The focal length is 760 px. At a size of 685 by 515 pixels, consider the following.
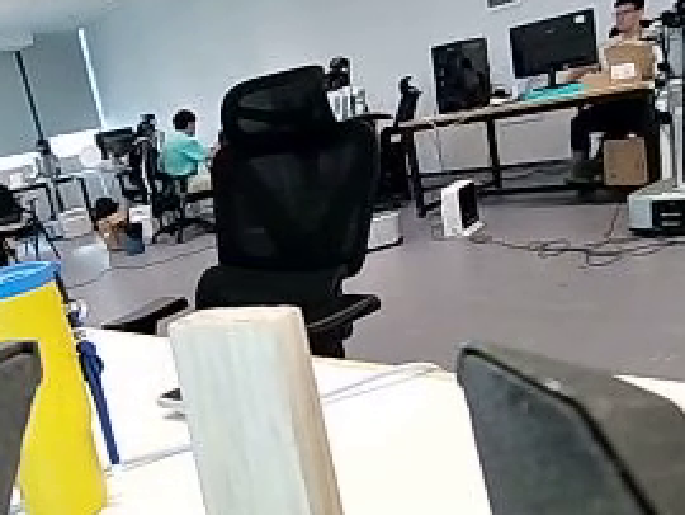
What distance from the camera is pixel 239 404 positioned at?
196 mm

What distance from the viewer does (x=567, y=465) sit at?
0.075 meters

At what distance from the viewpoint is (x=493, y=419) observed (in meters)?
0.091

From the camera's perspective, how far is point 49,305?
22.28 inches

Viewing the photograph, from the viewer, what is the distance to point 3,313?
0.539 metres

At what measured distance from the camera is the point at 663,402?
75 millimetres
